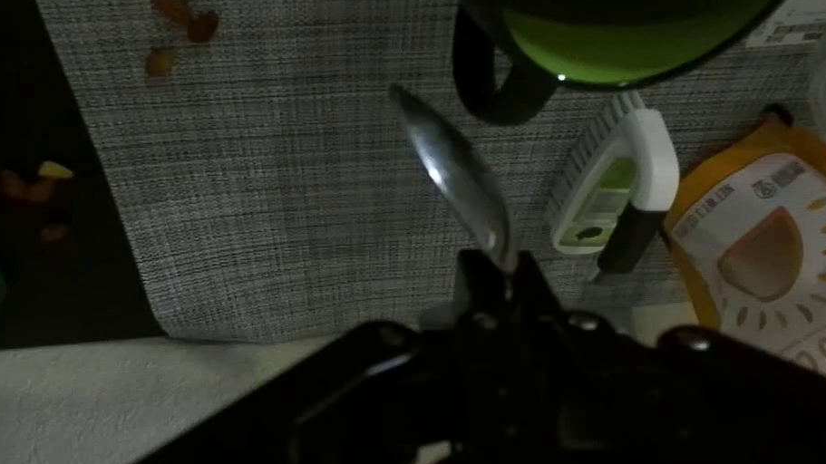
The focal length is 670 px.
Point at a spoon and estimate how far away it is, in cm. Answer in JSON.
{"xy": [459, 178], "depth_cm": 16.4}
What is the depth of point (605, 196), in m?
0.365
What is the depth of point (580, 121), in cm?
36.1
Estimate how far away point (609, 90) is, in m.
0.199
